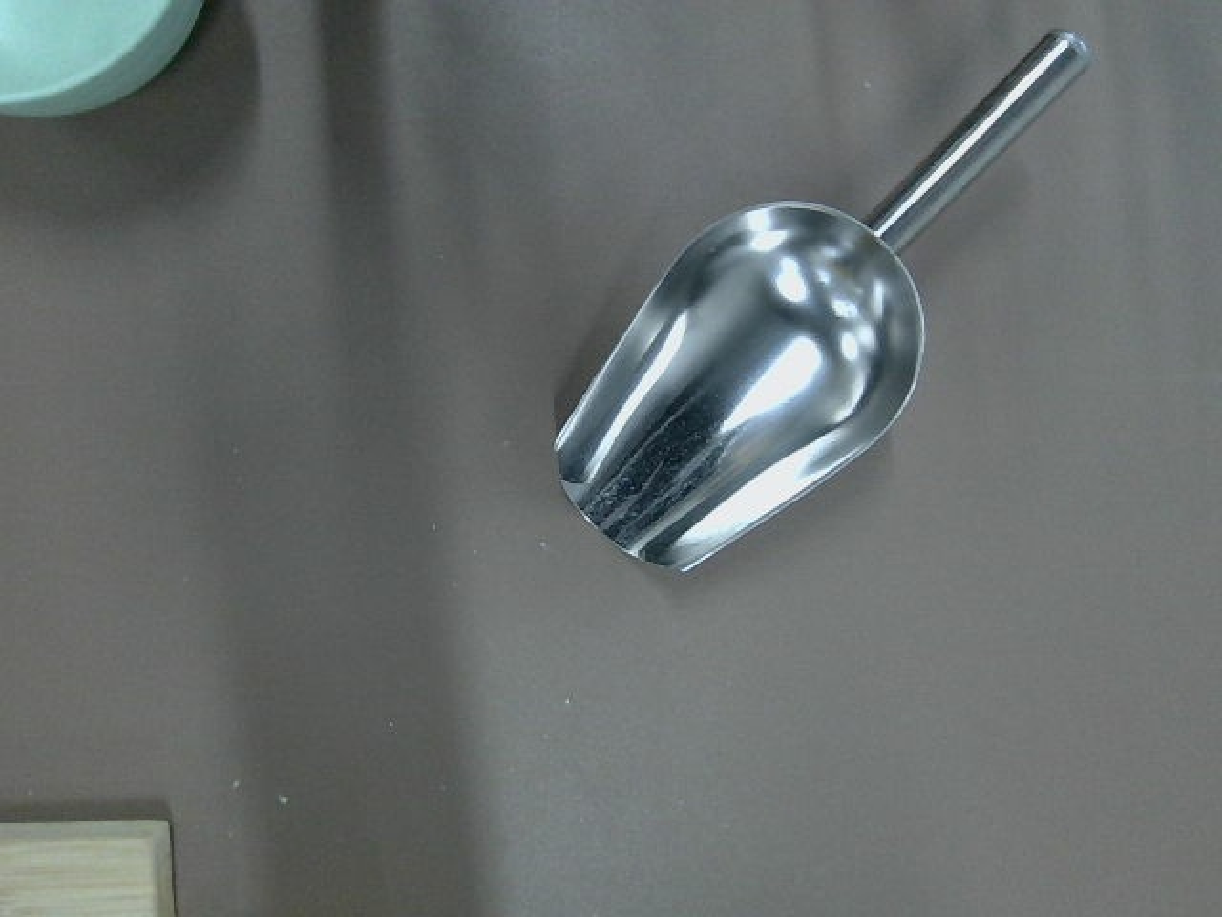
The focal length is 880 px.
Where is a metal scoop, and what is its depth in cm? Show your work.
Pixel: (745, 392)
Edge pixels: (754, 209), (920, 358)
Size in pixels = √((920 - 754)² + (358 - 209)²) = 223 px
Actual size ≈ 8.0 cm
Distance from the camera = focal length × actual size / size in pixels = 880 × 8.0 / 223 = 31.6 cm
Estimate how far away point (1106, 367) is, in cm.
36.0
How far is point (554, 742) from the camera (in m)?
0.352
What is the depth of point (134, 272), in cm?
34.5
